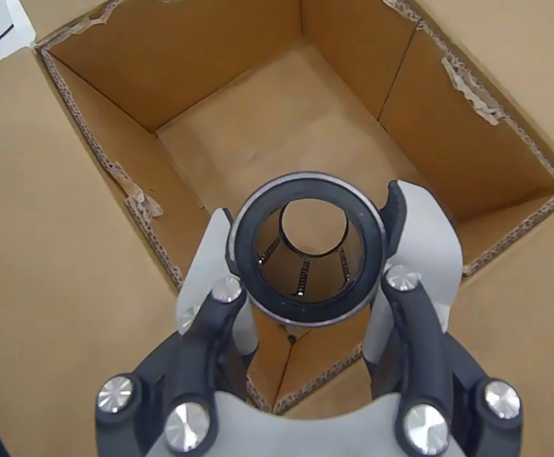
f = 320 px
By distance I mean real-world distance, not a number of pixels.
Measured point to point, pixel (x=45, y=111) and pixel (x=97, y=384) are 7 inches apart.
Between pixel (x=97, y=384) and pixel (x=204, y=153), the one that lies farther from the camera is pixel (x=204, y=153).
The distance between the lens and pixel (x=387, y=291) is 3 inches.
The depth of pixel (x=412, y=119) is 11 inches.
